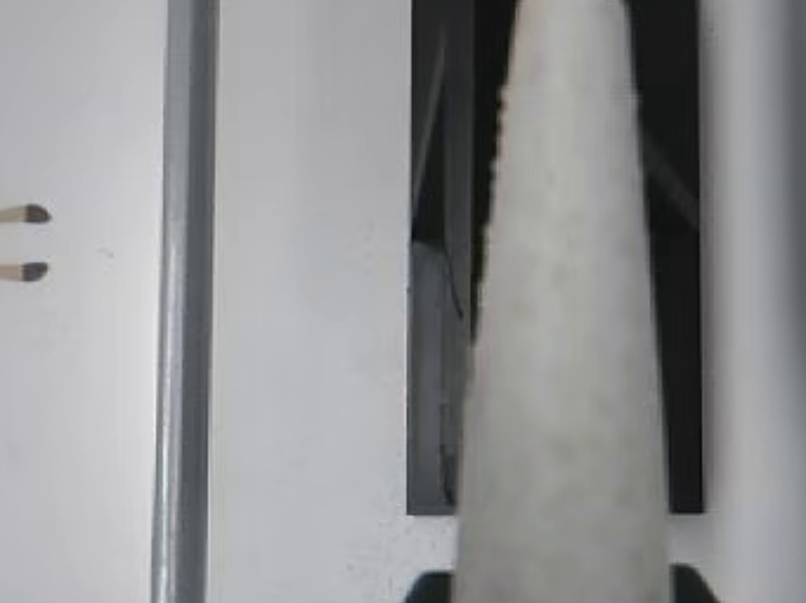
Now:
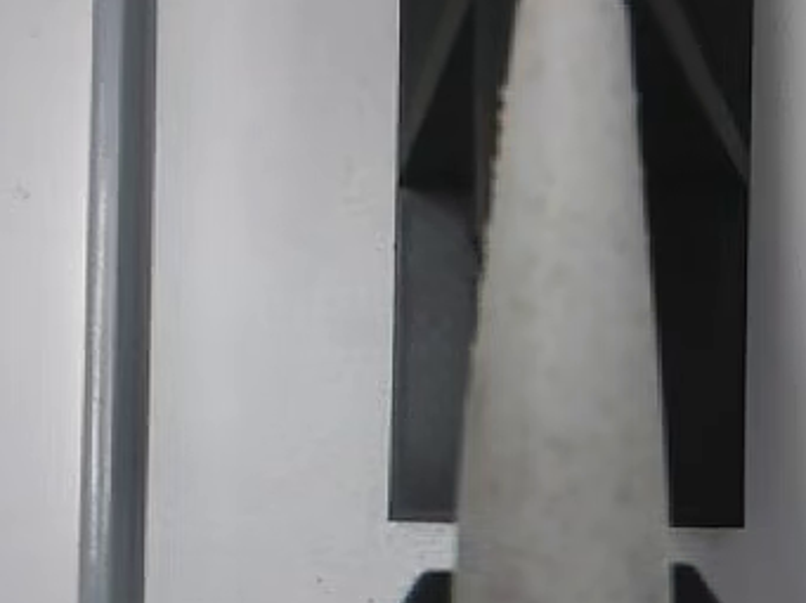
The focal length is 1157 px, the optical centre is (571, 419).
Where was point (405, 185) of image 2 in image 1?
[416, 239]
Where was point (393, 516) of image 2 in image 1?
[411, 511]
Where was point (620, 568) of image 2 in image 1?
moved
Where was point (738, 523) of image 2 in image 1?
[700, 511]
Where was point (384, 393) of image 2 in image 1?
[401, 410]
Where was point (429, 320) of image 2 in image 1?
[437, 348]
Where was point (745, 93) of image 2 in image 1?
[694, 155]
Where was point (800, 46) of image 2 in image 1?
[738, 115]
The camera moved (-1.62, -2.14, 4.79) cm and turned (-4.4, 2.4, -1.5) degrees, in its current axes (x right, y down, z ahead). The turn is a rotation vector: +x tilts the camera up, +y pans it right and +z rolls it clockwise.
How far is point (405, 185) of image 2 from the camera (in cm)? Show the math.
In image 1: (416, 239)
Lens distortion: small
With the camera's turn undone = (416, 239) rotated by (4.4, -2.4, 1.5) degrees = (370, 140)
Shift in y = 140 - 185 = -45 px
Pixels from centre = 140 - 419 = -279 px
Depth = (focal length * move down - pixels from centre * move ahead) / shift = (1157 * (-2.14) - (-279) * 4.79) / (-45) = (-2475.98 - (-1336.41)) / (-45) = -1139.57 / (-45) = 25.3 cm
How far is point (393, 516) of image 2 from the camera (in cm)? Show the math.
In image 1: (411, 511)
Lens distortion: small
With the camera's turn undone = (411, 511) rotated by (4.4, -2.4, 1.5) degrees = (361, 417)
Shift in y = 417 - 516 = -99 px
Pixels from centre = 417 - 419 = -2 px
Depth = (focal length * move down - pixels from centre * move ahead) / shift = (1157 * (-2.14) - (-2) * 4.79) / (-99) = (-2475.98 - (-9.58)) / (-99) = -2466.4 / (-99) = 24.9 cm
